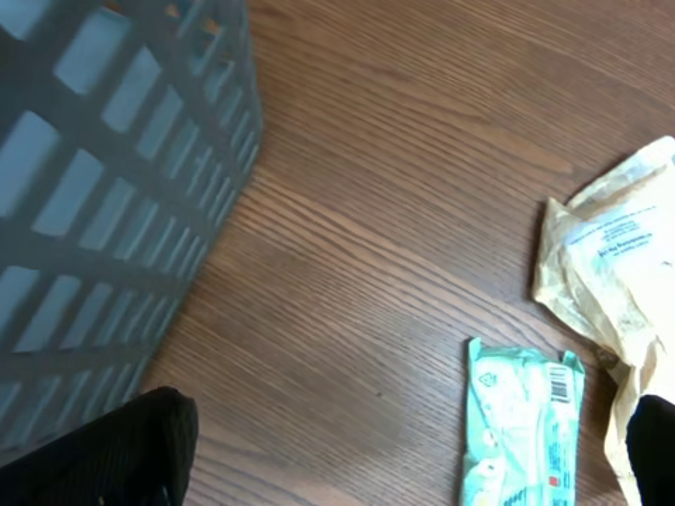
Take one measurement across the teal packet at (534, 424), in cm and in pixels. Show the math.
Physical size ≈ 7.1 cm
Edge pixels: (466, 421), (579, 427)
Size in the image = √((579 - 466)² + (427 - 421)²) = 113 px
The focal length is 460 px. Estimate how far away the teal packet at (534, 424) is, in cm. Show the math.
Distance from the camera = focal length × physical size / size in the image = 460 × 7.1 / 113 = 28.9 cm
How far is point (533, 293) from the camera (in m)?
0.320
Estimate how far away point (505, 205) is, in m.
0.344
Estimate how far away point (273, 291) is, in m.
0.317
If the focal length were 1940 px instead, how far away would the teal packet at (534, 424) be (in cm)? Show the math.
Distance from the camera = focal length × physical size / size in the image = 1940 × 7.1 / 113 = 121.9 cm
